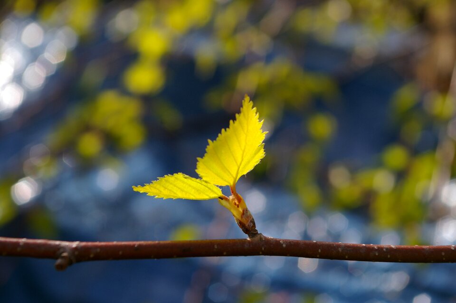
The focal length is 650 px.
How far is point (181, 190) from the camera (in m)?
0.117
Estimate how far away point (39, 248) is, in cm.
11.4
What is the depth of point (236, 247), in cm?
11.2
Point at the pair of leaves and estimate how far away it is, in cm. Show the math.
Location: (217, 161)
Edges: (161, 197), (262, 124)
Apparent size = √((262 − 161)² + (197 − 124)²) = 125 px
Real size ≈ 2.2 cm
Distance = focal length × real size / apparent size = 650 × 2.2 / 125 = 11.4 cm
